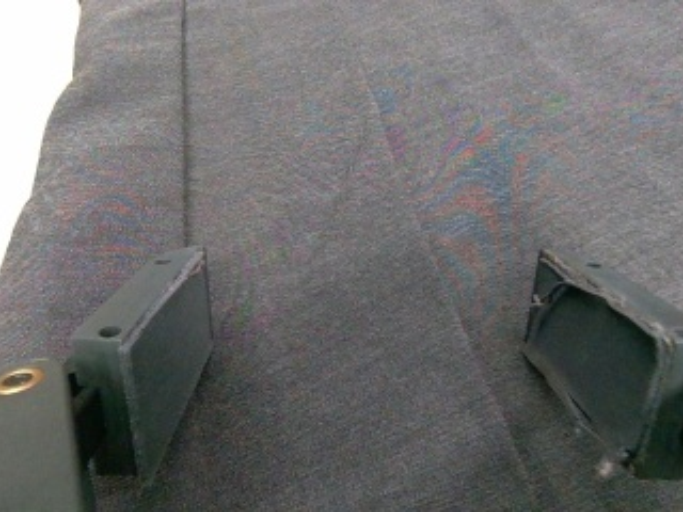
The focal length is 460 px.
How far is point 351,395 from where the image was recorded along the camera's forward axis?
100mm

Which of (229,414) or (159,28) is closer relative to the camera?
(229,414)

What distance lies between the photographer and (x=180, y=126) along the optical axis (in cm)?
13.6

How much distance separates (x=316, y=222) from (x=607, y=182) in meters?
0.081

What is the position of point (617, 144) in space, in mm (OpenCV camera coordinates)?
(81, -33, 136)

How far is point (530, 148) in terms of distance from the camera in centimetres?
13.5

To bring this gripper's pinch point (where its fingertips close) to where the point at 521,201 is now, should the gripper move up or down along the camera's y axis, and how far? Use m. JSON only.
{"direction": "up", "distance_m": 0.022}

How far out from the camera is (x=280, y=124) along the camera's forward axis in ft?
0.456

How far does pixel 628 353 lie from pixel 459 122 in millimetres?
90

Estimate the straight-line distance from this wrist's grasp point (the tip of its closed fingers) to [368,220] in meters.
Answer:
0.019

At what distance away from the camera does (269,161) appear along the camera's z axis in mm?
132

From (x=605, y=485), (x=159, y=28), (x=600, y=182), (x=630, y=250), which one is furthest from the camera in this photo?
(x=159, y=28)

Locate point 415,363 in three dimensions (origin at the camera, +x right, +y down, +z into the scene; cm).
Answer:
(1.6, 2.4, 10.4)

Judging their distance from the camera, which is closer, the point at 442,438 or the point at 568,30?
the point at 442,438

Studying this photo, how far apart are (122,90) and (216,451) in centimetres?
11.4

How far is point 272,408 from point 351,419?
0.017m

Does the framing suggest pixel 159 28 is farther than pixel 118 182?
Yes

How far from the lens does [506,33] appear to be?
0.161 metres

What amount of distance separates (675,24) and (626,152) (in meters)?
0.068

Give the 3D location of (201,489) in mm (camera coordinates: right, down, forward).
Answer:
(-26, 43, 84)

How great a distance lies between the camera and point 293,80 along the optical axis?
0.486ft

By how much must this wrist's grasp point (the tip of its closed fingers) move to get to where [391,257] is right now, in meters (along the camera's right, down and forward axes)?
(0.005, -0.007, 0.004)

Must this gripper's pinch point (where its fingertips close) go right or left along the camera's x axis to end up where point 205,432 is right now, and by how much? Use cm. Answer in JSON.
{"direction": "left", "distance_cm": 3.3}

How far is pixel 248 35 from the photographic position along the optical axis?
0.159 m

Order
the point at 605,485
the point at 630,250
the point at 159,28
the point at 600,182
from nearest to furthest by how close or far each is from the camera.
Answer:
the point at 605,485 → the point at 630,250 → the point at 600,182 → the point at 159,28

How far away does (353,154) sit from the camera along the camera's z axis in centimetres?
13.4

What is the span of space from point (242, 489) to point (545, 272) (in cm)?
7.3
